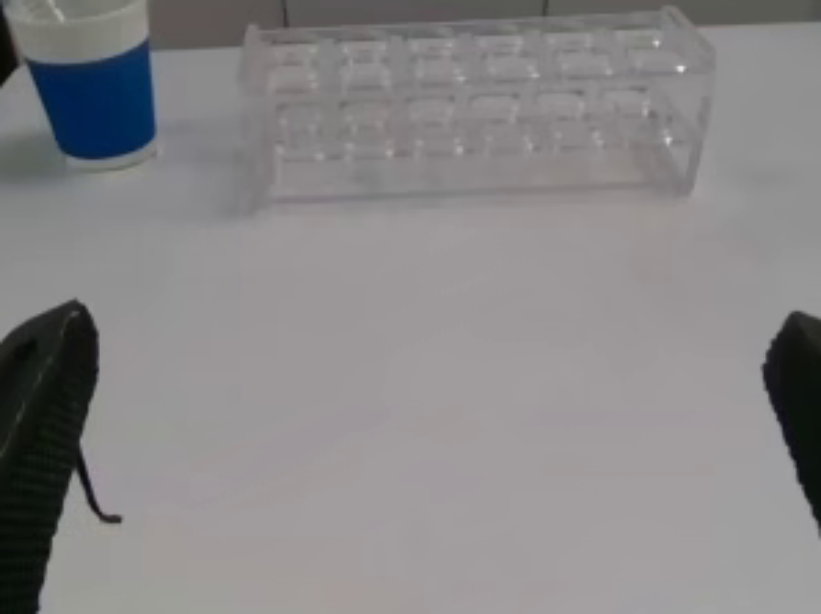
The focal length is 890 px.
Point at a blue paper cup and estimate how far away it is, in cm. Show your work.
Position in the image: (84, 53)
Edge pixels: (35, 77), (151, 70)
Size in the image = sqrt((151 - 35)**2 + (77 - 70)**2) = 116 px
Physical size ~ 6.3 cm
Depth = focal length * physical size / size in the image = 890 * 6.3 / 116 = 48.3 cm
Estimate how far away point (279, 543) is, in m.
0.311
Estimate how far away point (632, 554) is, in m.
0.301
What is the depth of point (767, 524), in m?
0.307
